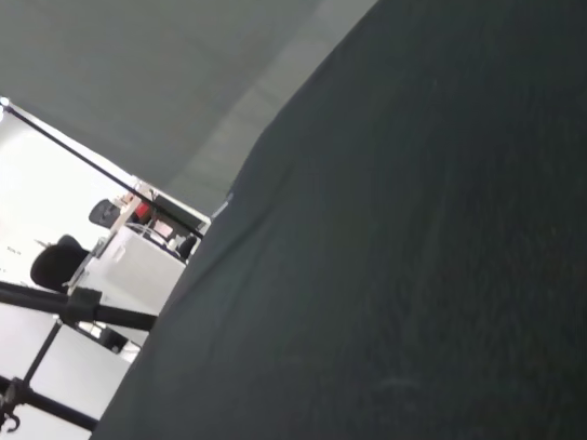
**Question:** Estimate the camera's range to pixel (x=327, y=4). Tell me briefly.
**Answer:** The camera's distance to pixel (x=327, y=4) comes out to 1.82 m.

**Question:** So how far away from us is pixel (x=124, y=145) in this picture? Answer in a sentence.
**Answer:** Relative to the camera, pixel (x=124, y=145) sits at a depth of 2.57 m.

**Question:** Depth comparison between pixel (x=156, y=135) and pixel (x=400, y=36): which is farther? Answer in a sentence.
**Answer:** Given pixel (x=156, y=135) and pixel (x=400, y=36), the farther one from the lens is pixel (x=156, y=135).

**Question:** Could you estimate how far pixel (x=392, y=405) is from the camera? Tell me briefly.
**Answer:** The distance from the camera to pixel (x=392, y=405) is 0.20 m.

**Question:** What's farther from the viewpoint: pixel (x=211, y=82) or pixel (x=2, y=272)? Answer in a sentence.
**Answer:** Of pixel (x=211, y=82) and pixel (x=2, y=272), the one with the larger depth is pixel (x=2, y=272).

